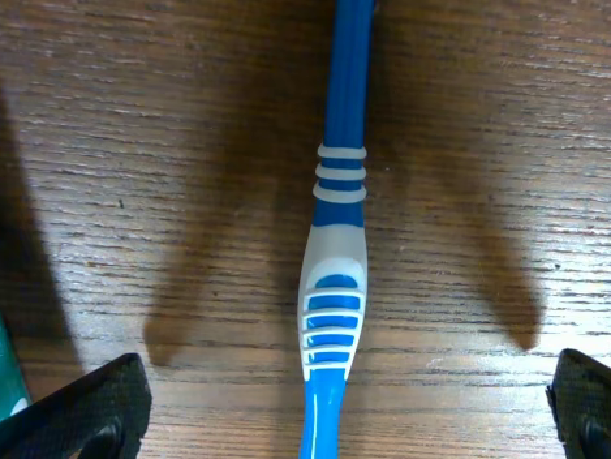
Is the fingertip distance to the blue toothbrush shorter than 0.7 inches? Answer yes or no. -> No.
